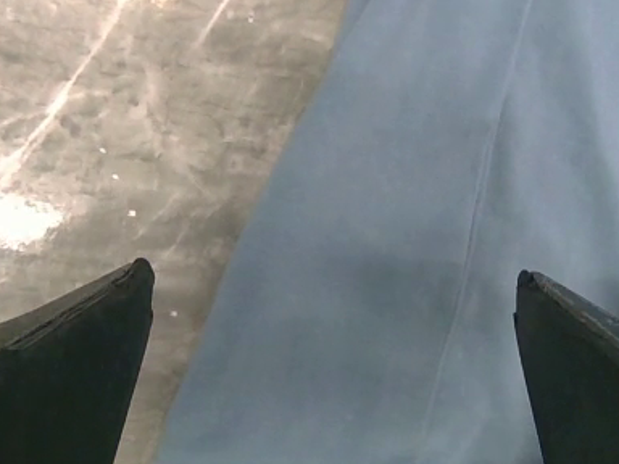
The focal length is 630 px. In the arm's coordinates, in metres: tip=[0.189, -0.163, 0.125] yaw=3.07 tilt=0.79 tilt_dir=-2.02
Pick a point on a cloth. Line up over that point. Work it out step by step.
Cloth: at (587, 86)
Where the gripper would land: (245, 208)
Error right in the image ≈ 0.160 m
Error up in the image ≈ 0.052 m
Image right, in the arm's axes = (cos(yaw), sin(yaw)) = (cos(3.07), sin(3.07)) = (-0.997, 0.072)
Image up, in the arm's axes = (-sin(yaw), cos(yaw)) = (-0.072, -0.997)
Move = error right × image right + error up × image up = 0.160 × (-0.997, 0.072) + 0.052 × (-0.072, -0.997) = (-0.163, -0.040) m
Goal = tip + move = (0.189, -0.163) + (-0.163, -0.040) = (0.026, -0.203) m
Distance to move = √((-0.163)² + (-0.040)²) = 0.168 m
Lined up before the move (within 0.02 m)? 0.168 ≥ 0.02, so no
